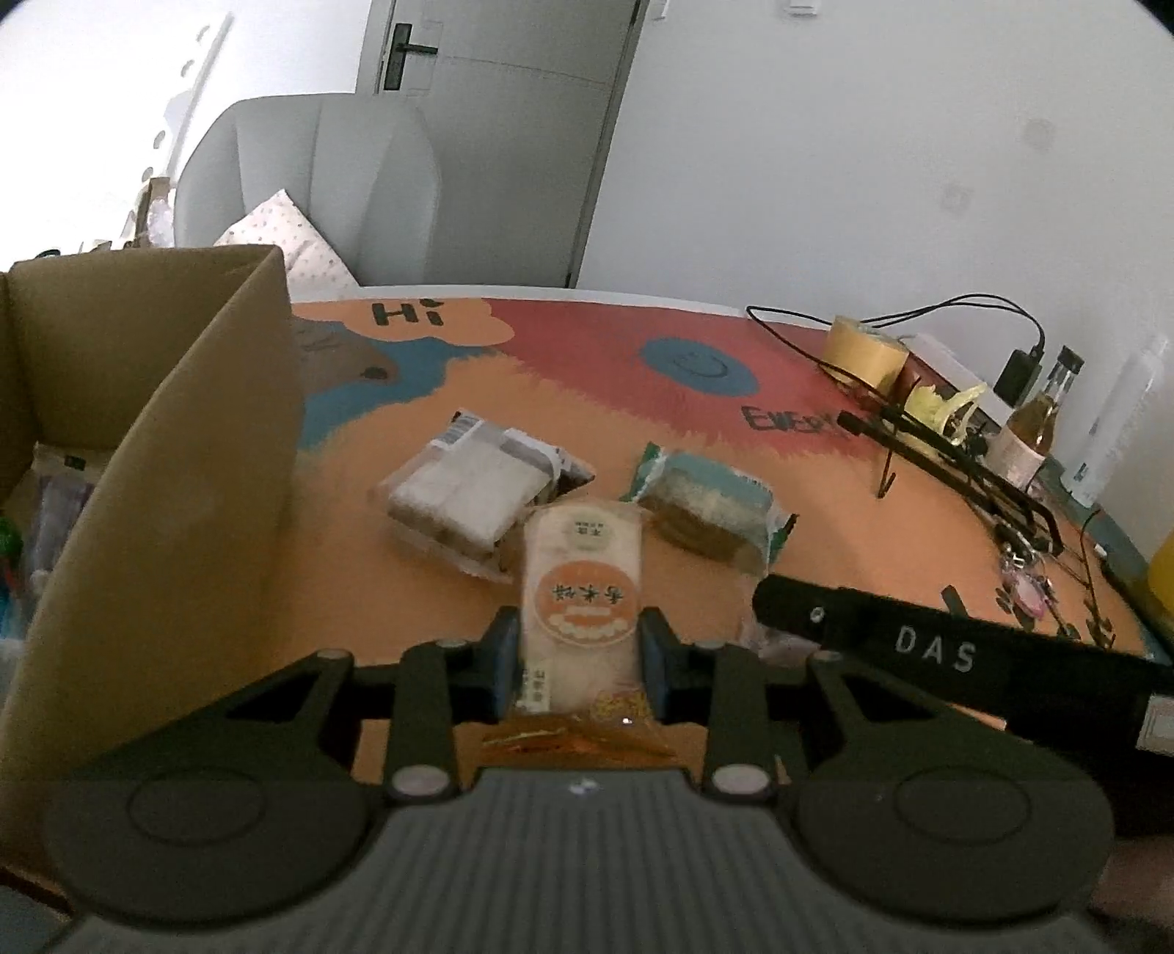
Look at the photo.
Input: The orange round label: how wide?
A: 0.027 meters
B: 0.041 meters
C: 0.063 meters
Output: A
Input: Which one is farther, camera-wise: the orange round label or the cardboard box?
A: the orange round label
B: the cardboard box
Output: B
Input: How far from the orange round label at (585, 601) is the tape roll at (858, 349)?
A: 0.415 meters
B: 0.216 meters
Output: A
